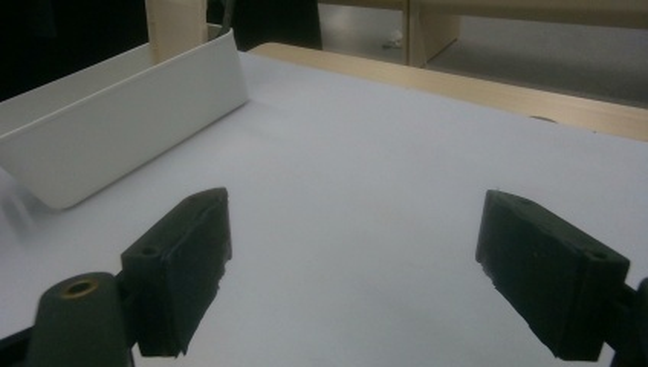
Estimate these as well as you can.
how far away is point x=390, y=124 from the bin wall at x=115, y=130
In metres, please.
0.29

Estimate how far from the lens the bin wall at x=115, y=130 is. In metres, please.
0.34

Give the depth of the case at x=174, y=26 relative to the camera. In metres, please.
0.42

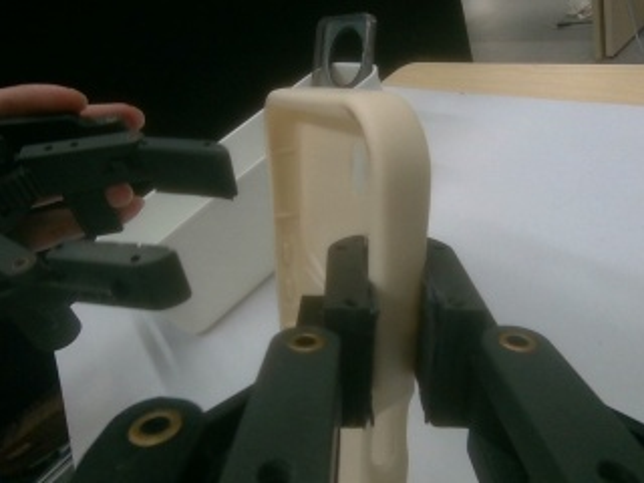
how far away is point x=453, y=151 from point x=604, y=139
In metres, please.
0.12

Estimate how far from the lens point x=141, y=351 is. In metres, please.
0.40

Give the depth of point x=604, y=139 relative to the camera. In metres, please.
0.33

